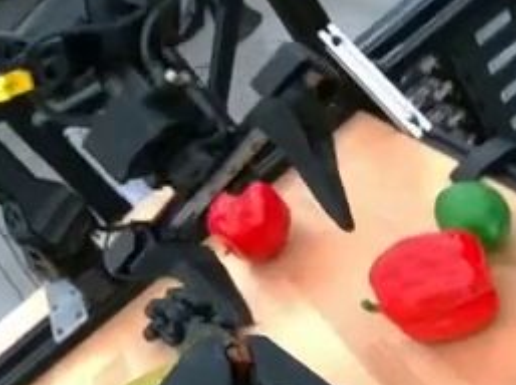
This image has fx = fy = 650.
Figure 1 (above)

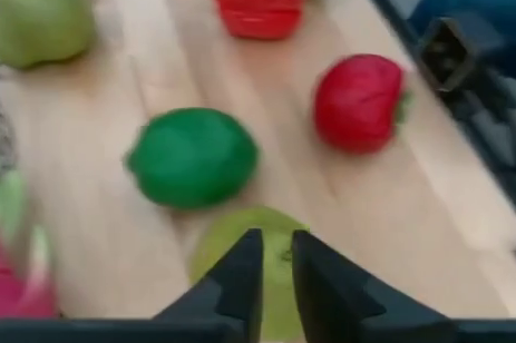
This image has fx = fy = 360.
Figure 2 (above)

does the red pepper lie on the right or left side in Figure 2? right
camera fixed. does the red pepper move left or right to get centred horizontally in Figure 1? left
